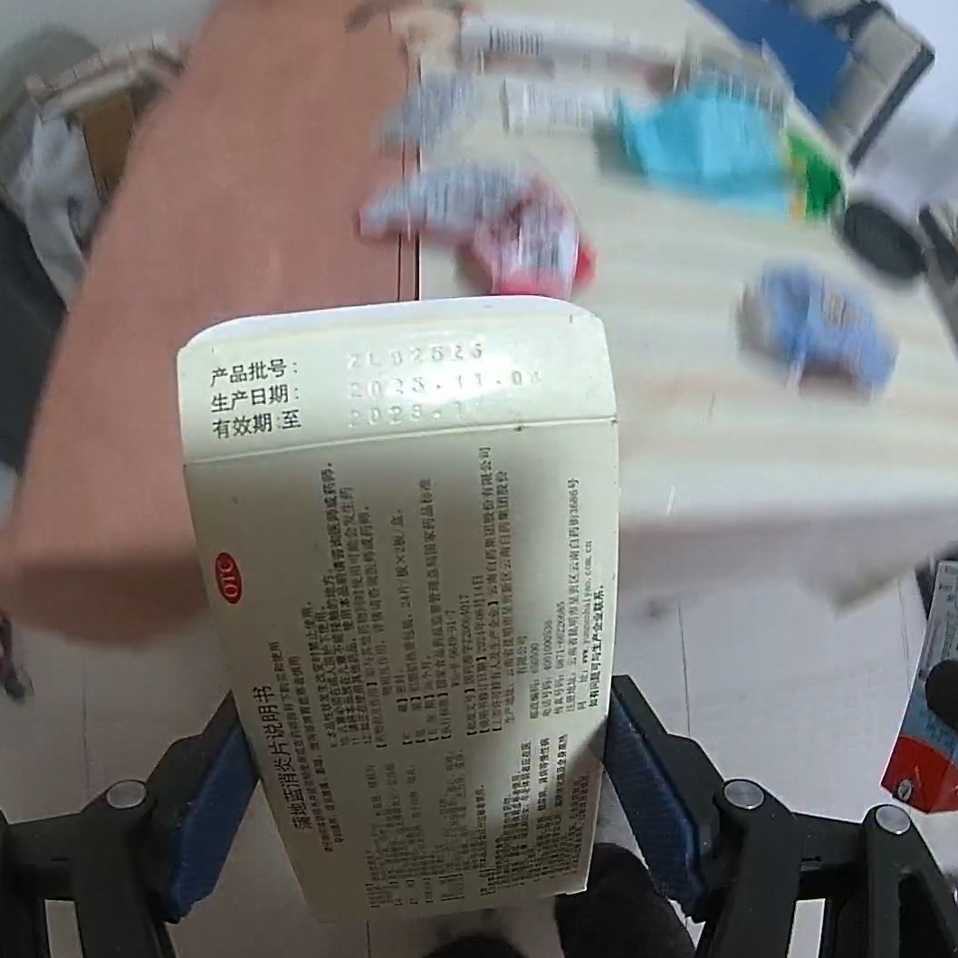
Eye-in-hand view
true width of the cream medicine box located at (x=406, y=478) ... 68 mm
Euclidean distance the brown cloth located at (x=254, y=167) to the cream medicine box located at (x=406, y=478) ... 424 mm
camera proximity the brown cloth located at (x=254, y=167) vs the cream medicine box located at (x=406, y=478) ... the cream medicine box
